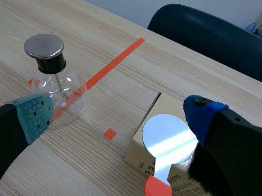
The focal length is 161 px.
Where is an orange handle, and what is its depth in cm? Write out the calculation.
Position in the image: (157, 188)
Opposite edges: (144, 185), (168, 185)
Apparent size = 168 - 144 = 24 px
True size ≈ 2.6 cm
Distance from the camera = focal length × true size / apparent size = 161 × 2.6 / 24 = 17.4 cm
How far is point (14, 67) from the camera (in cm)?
38.8
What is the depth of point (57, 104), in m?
0.262
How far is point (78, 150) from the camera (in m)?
0.286
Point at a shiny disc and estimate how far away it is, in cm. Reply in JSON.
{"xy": [169, 136], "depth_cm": 20.9}
